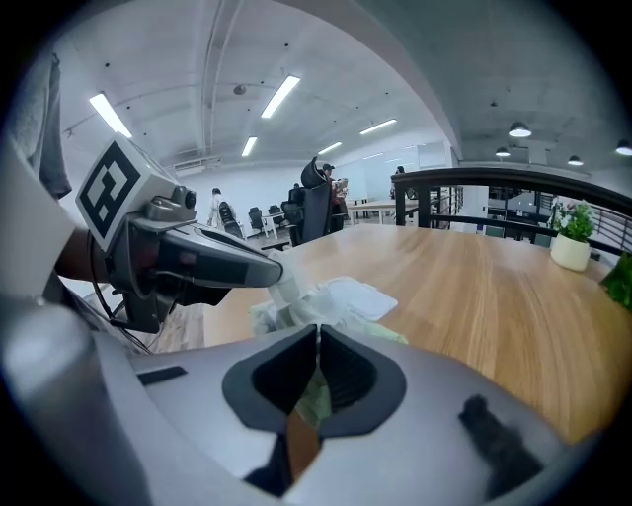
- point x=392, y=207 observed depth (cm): 159
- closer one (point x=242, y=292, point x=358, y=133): point x=242, y=292
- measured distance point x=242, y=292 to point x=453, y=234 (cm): 71
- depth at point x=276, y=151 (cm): 524
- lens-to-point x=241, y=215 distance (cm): 521
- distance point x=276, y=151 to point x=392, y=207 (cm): 568
